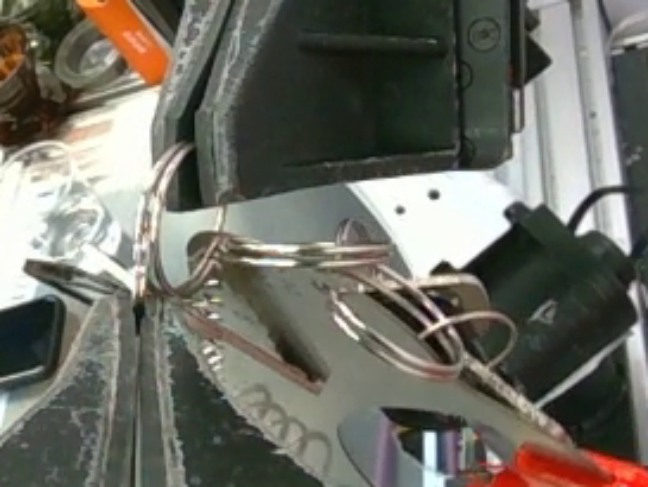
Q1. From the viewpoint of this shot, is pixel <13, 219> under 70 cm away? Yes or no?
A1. no

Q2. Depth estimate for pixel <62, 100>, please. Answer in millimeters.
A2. 970 mm

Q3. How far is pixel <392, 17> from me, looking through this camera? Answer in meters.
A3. 0.203 m

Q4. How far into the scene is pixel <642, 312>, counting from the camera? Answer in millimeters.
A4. 631 mm

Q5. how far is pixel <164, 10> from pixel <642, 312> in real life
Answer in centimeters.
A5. 32.6 cm

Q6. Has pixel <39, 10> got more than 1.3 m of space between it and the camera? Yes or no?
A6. no

